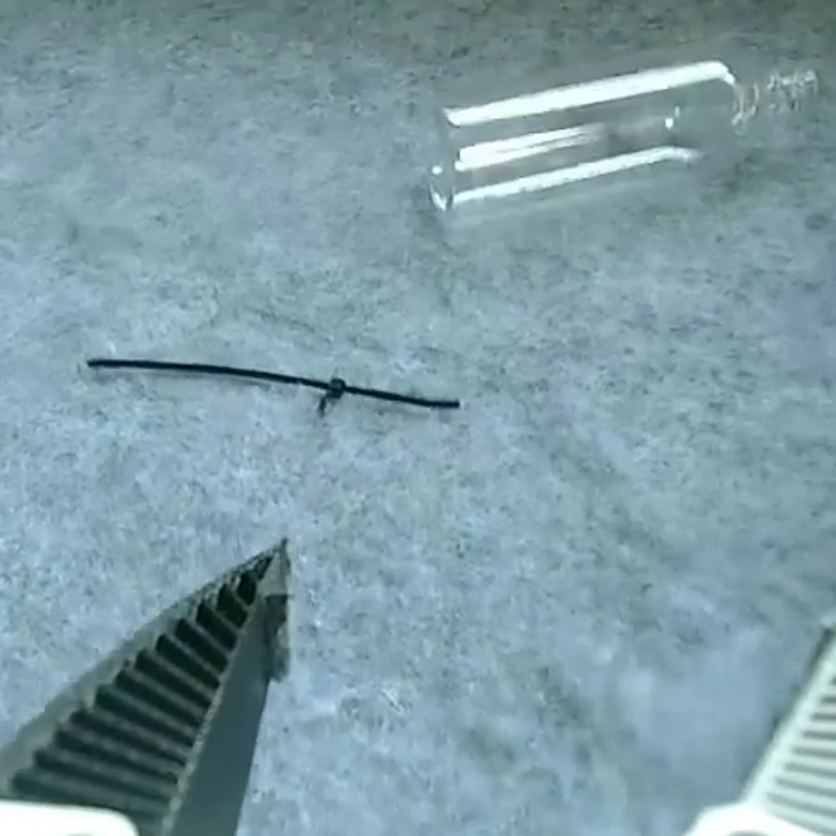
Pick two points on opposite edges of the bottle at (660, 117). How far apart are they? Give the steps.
Real size: about 12.9 cm
Edge pixels: (431, 171), (815, 81)
Size in pixels = sqrt((815 - 431)^2 + (171 - 81)^2) = 394 px
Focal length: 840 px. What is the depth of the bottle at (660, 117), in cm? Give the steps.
Depth = focal length * real size / size in pixels = 840 * 12.9 / 394 = 27.5 cm
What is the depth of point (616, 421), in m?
0.219
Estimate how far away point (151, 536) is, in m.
0.219
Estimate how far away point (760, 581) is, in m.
0.193
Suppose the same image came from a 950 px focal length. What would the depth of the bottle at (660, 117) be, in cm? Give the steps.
Depth = focal length * real size / size in pixels = 950 * 12.9 / 394 = 31.1 cm
